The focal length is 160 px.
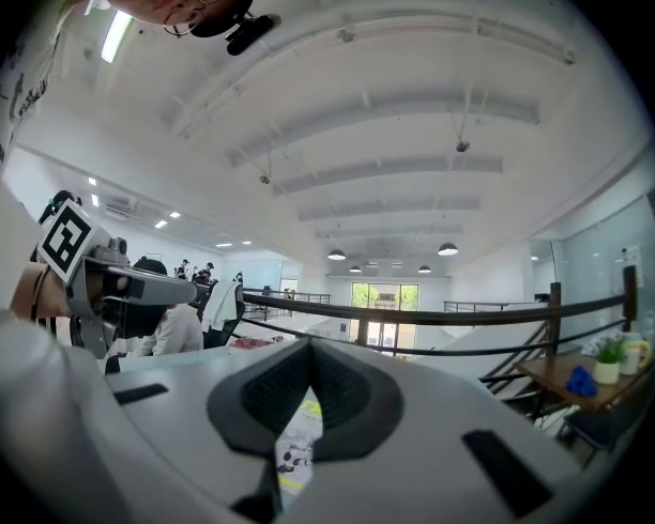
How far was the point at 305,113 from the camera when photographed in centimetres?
198.8

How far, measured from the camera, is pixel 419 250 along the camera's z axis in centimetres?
613.2

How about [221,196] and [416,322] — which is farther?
[221,196]

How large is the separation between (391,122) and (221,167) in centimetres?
339.5

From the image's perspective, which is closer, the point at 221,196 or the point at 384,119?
the point at 384,119

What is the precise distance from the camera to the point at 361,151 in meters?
2.834

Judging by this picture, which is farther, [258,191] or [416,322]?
[258,191]

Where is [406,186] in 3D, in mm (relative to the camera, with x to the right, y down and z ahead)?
(1999, -1891, 3674)

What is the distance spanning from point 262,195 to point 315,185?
143.4 centimetres

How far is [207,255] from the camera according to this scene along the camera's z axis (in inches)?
219.51

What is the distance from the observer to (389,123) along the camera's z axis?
212.8 cm

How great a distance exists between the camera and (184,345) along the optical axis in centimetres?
62.5

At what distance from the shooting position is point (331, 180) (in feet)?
11.750

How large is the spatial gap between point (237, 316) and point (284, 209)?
4251mm

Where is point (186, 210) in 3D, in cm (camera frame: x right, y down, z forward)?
(-255.3, -95.8, 227.1)

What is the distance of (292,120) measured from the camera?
2095 millimetres

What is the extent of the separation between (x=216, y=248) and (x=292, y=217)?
3.541 meters

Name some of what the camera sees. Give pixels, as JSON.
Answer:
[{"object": "book", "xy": [293, 460]}]
